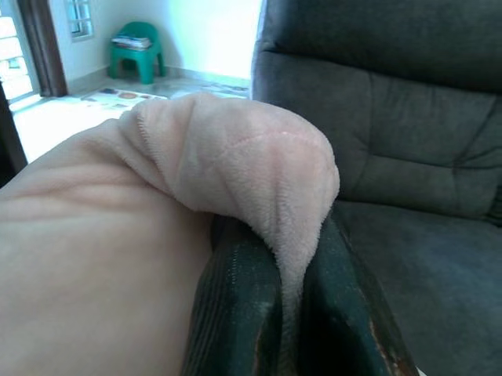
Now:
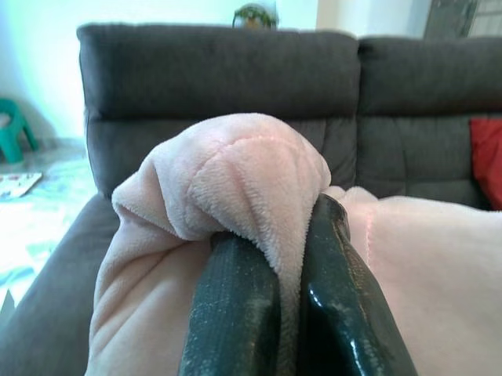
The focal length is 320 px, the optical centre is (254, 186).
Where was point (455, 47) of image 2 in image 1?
out of view
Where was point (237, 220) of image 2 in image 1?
moved
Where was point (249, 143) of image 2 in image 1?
moved
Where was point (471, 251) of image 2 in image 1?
out of view
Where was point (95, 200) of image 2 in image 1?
hidden
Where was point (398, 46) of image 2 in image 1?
out of view
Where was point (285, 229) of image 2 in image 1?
moved
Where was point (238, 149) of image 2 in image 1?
moved
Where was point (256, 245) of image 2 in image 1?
on the gripper
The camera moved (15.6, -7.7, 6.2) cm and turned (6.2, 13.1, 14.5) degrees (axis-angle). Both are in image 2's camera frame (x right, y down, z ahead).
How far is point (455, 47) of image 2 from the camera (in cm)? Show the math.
In image 1: out of view, so can't triangulate
Estimated depth ≈ 86.8 cm
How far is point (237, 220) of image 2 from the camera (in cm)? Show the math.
In image 1: it moved, so can't triangulate
Estimated depth ≈ 6.4 cm
